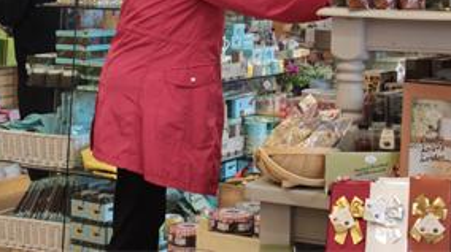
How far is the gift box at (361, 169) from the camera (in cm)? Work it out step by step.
Edges: (324, 171), (395, 171)
Physical size ≈ 17.4 cm
Apparent size = 395 − 324 = 71 px
Focal length ≈ 1180 px
Distance = focal length × physical size ÷ apparent size = 1180 × 17.4 ÷ 71 = 289.2 cm
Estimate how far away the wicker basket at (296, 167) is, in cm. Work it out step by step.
Edges: (257, 165), (325, 165)
Physical size ≈ 17.1 cm
Apparent size = 325 − 257 = 68 px
Distance = focal length × physical size ÷ apparent size = 1180 × 17.1 ÷ 68 = 296.7 cm
